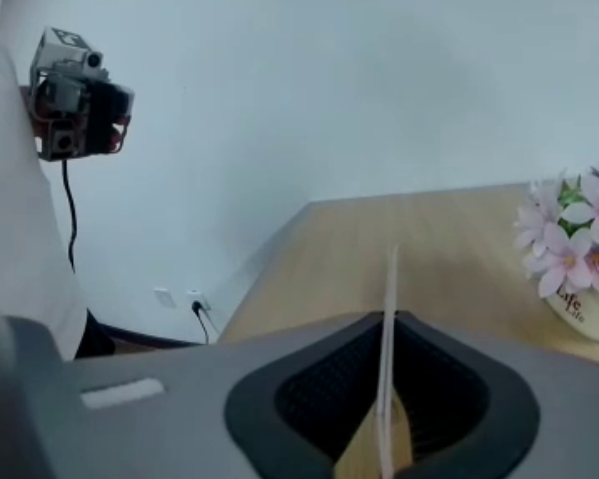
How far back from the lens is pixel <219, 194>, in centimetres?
It's 81.1 cm away.
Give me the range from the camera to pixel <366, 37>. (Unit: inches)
The camera is 18.7 in from pixel <366, 37>.
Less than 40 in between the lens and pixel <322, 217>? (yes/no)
yes
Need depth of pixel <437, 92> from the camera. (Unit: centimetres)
I'd estimate 48.0 cm.
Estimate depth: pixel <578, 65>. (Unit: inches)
Roughly 11.6 in.
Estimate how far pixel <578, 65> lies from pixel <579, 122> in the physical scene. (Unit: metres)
0.170 m
